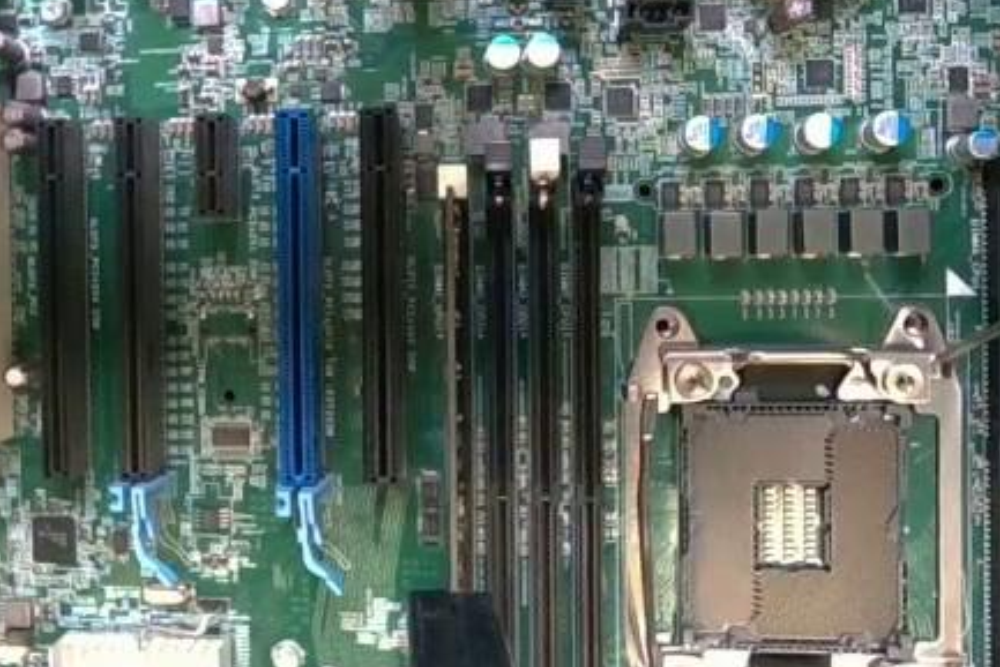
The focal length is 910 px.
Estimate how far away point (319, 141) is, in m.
0.226
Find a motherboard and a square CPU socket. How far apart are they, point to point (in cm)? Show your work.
Motherboard: at (502, 259), depth ≈ 21.9 cm
Square CPU socket: at (793, 566), depth ≈ 21.4 cm
Gap in the image plane ≈ 10.0 cm
Depth gap = 21.9 - 21.4 = 0.5 cm
Straight-line distance = sqrt(gap in the image plane^2 + depth gap^2) = sqrt(10.0^2 + 0.5^2) = 10.0 cm
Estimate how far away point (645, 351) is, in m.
0.218
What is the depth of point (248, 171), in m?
0.230
